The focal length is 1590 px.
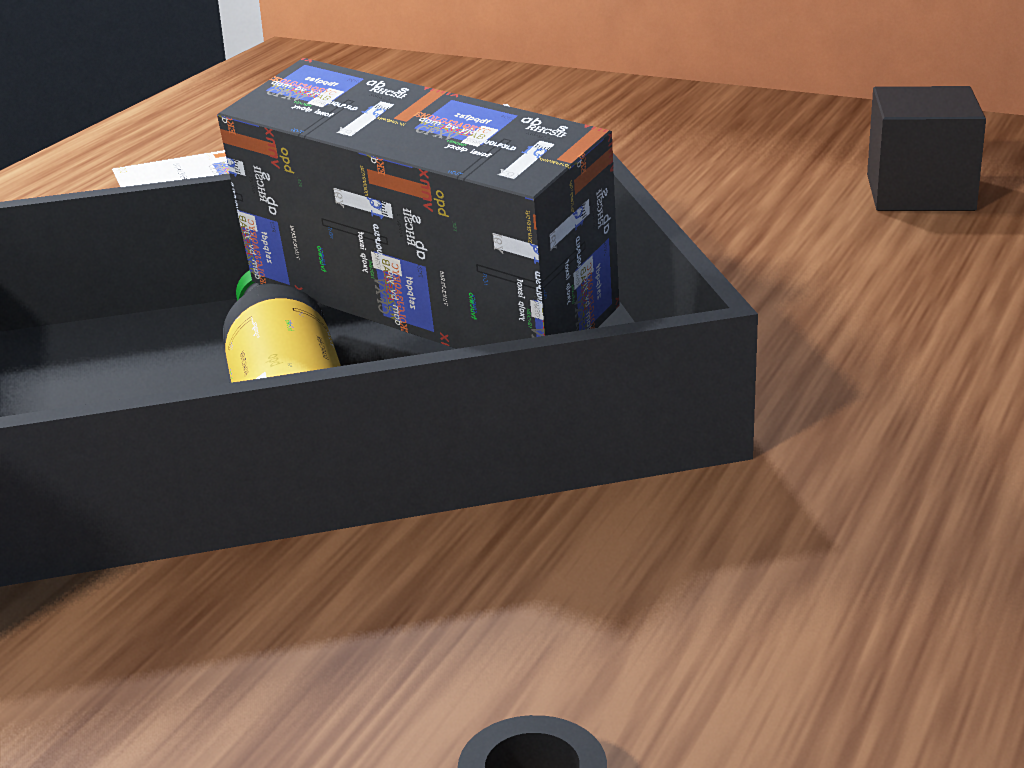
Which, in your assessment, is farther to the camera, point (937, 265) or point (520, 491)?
point (937, 265)

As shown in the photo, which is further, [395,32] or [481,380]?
[395,32]

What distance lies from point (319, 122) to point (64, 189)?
0.392 m

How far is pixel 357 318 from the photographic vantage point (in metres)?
0.879

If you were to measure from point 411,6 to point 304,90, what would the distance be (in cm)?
56.1

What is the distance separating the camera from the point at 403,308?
0.774 m

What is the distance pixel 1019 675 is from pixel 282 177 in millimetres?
407

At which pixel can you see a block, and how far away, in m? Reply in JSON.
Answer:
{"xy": [925, 148], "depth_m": 0.967}

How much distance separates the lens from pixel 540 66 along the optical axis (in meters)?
1.283

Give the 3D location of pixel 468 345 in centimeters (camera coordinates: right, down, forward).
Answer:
(-2.1, -1.8, 76.2)

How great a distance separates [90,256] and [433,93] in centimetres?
23.3

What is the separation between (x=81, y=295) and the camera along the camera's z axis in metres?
0.885

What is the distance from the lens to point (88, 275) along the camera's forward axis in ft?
2.890

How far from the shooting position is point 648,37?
123.5 centimetres

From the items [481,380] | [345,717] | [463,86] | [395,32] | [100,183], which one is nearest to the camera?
[345,717]

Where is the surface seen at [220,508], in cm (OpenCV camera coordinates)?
(-12.5, 5.3, 68.0)

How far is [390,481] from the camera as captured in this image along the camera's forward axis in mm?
695

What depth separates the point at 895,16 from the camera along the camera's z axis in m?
1.142
